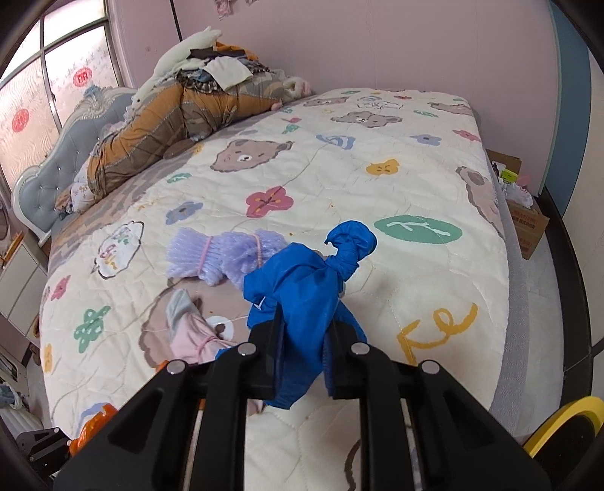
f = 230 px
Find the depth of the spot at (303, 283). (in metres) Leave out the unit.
0.101
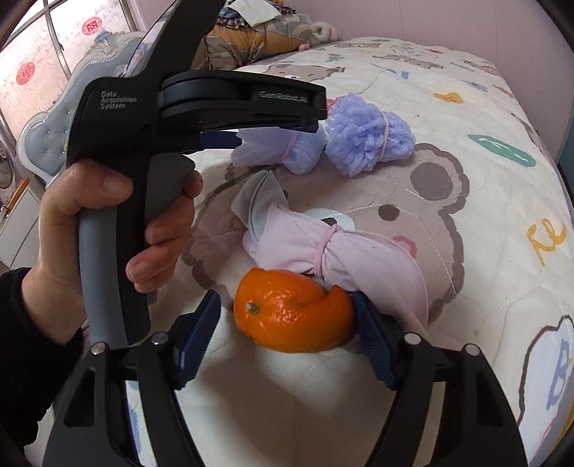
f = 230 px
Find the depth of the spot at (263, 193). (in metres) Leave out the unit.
0.162
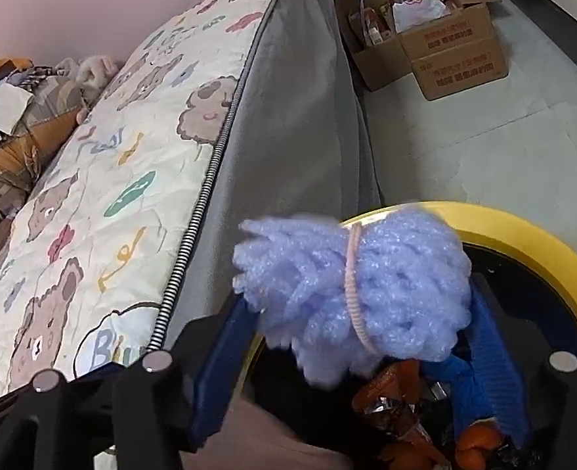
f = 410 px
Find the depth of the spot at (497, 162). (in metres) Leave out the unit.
0.890
